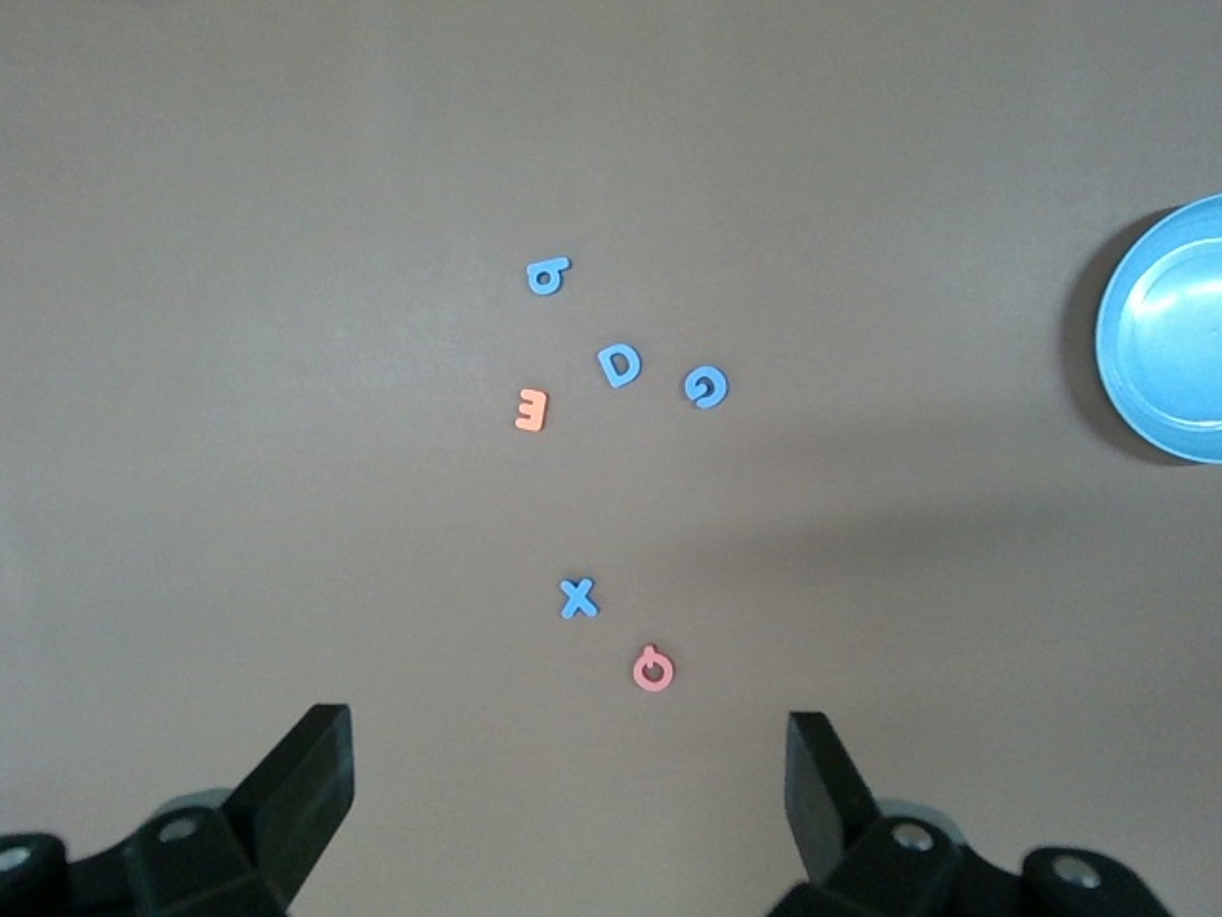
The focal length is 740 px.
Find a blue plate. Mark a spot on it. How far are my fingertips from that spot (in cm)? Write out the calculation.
Where the fingertips would meet: pixel (570, 746), depth ≈ 16.4 cm
Blue plate: pixel (1159, 316), depth ≈ 55.6 cm
Forward = object depth - fingertip depth = 55.6 - 16.4 = 39.2 cm
Right of the fingertips ≈ 42.2 cm
Down from the fingertips ≈ -17.7 cm
Distance = √(forward² + right² + down²) = √(39.2² + 42.2² + (-17.7)²) = 60.3 cm
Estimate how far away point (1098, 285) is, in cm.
56.2
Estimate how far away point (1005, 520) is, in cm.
58.8
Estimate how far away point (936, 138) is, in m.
0.56
